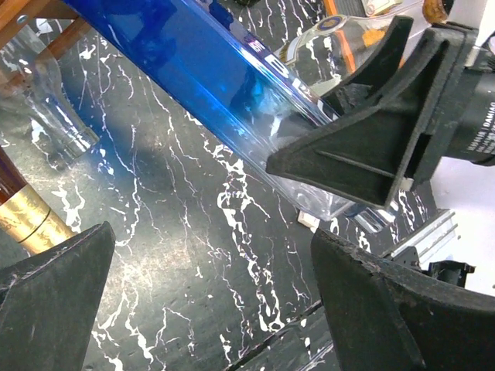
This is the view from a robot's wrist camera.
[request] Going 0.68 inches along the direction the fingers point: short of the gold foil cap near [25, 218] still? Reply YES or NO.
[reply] YES.
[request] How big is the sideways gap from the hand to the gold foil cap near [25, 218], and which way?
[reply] Just about 11.2 centimetres left.
